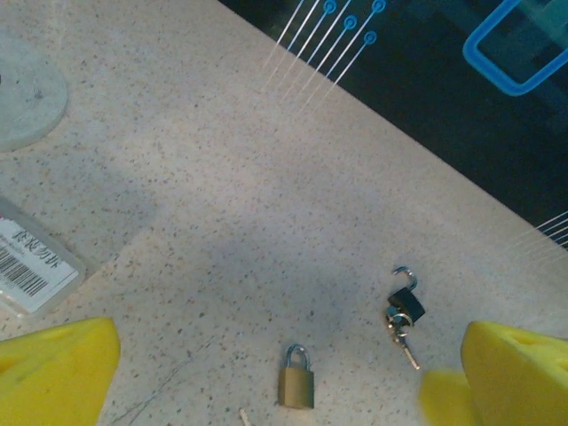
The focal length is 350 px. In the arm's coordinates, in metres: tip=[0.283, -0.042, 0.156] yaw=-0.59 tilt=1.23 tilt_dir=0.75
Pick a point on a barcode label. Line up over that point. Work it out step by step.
Barcode label: at (14, 271)
Going straight down, the gripper lands at: (147, 417)
Gap right in the picture ≈ -0.089 m
Gap up in the picture ≈ 0.057 m
Picture right, in the arm's axes = (cos(yaw), sin(yaw)) = (cos(-0.59), sin(-0.59)) = (0.831, -0.556)
Picture up, in the arm's axes = (-sin(yaw), cos(yaw)) = (0.556, 0.831)
Move = gap right · picture right + gap up · picture up = -0.089 · (0.831, -0.556) + 0.057 · (0.556, 0.831) = (-0.042, 0.097) m
New position = tip + move = (0.283, -0.042) + (-0.042, 0.097) = (0.241, 0.055) m
Distance to move = √((-0.042)² + 0.097²) = 0.106 m
Lined up before the move (within 0.02 m)? 0.106 ≥ 0.02, so no
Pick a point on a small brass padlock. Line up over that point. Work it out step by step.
Small brass padlock: at (295, 379)
Going straight down, the gripper lands at: (147, 417)
Gap right in the picture ≈ 0.090 m
Gap up in the picture ≈ 0.030 m
Picture right, in the arm's axes = (cos(yaw), sin(yaw)) = (cos(-0.59), sin(-0.59)) = (0.831, -0.556)
Picture up, in the arm's axes = (-sin(yaw), cos(yaw)) = (0.556, 0.831)
Move = gap right · picture right + gap up · picture up = 0.090 · (0.831, -0.556) + 0.030 · (0.556, 0.831) = (0.091, -0.025) m
New position = tip + move = (0.283, -0.042) + (0.091, -0.025) = (0.374, -0.067) m
Distance to move = √(0.091² + (-0.025)²) = 0.094 m
Lined up before the move (within 0.02 m)? 0.094 ≥ 0.02, so no
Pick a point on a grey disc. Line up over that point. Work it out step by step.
Grey disc: at (32, 83)
Going straight down, the gripper lands at: (147, 417)
Gap right in the picture ≈ -0.143 m
Gap up in the picture ≈ 0.204 m
Picture right, in the arm's axes = (cos(yaw), sin(yaw)) = (cos(-0.59), sin(-0.59)) = (0.831, -0.556)
Picture up, in the arm's axes = (-sin(yaw), cos(yaw)) = (0.556, 0.831)
Move = gap right · picture right + gap up · picture up = -0.143 · (0.831, -0.556) + 0.204 · (0.556, 0.831) = (-0.005, 0.249) m
New position = tip + move = (0.283, -0.042) + (-0.005, 0.249) = (0.278, 0.207) m
Distance to move = √((-0.005)² + 0.249²) = 0.249 m
Lined up before the move (within 0.02 m)? 0.249 ≥ 0.02, so no
